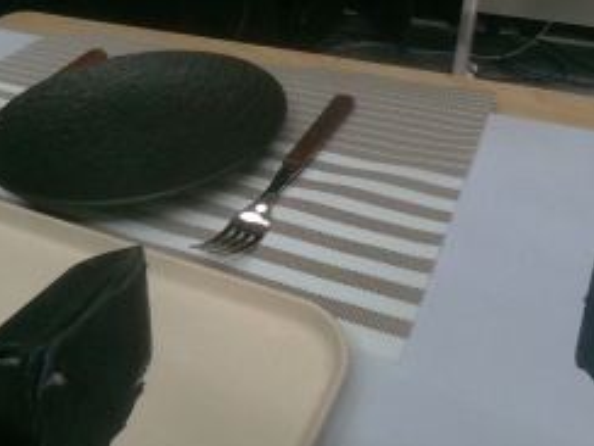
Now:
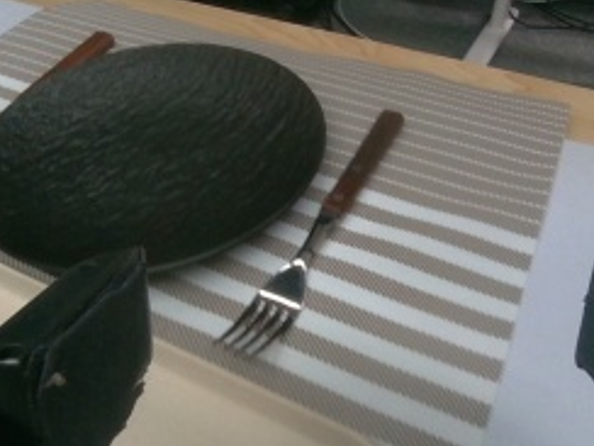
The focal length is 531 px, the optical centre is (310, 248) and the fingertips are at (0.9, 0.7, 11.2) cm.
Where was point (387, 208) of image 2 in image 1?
[339, 163]
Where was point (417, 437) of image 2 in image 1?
[362, 313]
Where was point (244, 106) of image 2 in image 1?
[218, 95]
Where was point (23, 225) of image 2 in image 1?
[29, 179]
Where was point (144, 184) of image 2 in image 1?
[133, 150]
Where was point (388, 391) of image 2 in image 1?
[338, 284]
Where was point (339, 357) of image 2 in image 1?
[298, 263]
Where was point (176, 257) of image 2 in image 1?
[157, 191]
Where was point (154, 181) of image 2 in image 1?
[141, 149]
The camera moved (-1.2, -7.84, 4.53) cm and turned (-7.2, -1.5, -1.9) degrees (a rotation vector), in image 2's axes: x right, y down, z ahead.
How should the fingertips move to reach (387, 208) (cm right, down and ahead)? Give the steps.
Match in image 1: (339, 163)
Lens distortion: small
Corrected for the turn = (339, 163) rotated by (7.2, 1.5, 1.9) degrees = (358, 94)
Disparity in y = 94 - 208 = -114 px
Pixels from centre = 94 - 248 = -154 px
Depth = (focal length * move down - pixels from centre * move ahead) / disparity = (531 * (-7.84) - (-154) * 4.53) / (-114) = (-4163.04 - (-697.62)) / (-114) = -3465.42 / (-114) = 30.4 cm
Right of the camera = (x - centre x) * depth / focal length = (387 - 310) * 30.4 / 531 = 4.4 cm
Down from the camera = (y - centre y) * depth / focal length = (208 - 248) * 30.4 / 531 = -2.3 cm
From the fingertips = (right, down, depth) - fingertips = (4.4, -2.3, 30.4) - (0.9, 0.7, 11.2) = (3.5, -3.0, 19.2) cm
Would closing now pinch that exact spot? no
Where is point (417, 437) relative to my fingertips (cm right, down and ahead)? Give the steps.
Match in image 1: (362, 313)
Lens distortion: small
Corrected for the turn = (362, 313) rotated by (7.2, 1.5, 1.9) degrees = (375, 248)
Disparity in y = 248 - 437 = -189 px
Pixels from centre = 248 - 248 = 0 px
Depth = (focal length * move down - pixels from centre * move ahead) / disparity = (531 * (-7.84) - 0 * 4.53) / (-189) = (-4163.04 - 0) / (-189) = -4163.04 / (-189) = 22.0 cm
Right of the camera = (x - centre x) * depth / focal length = (417 - 310) * 22.0 / 531 = 4.4 cm
Down from the camera = (y - centre y) * depth / focal length = (437 - 248) * 22.0 / 531 = 7.8 cm
From the fingertips = (right, down, depth) - fingertips = (4.4, 7.8, 22.0) - (0.9, 0.7, 11.2) = (3.5, 7.1, 10.8) cm
Would closing now pinch that exact spot? no
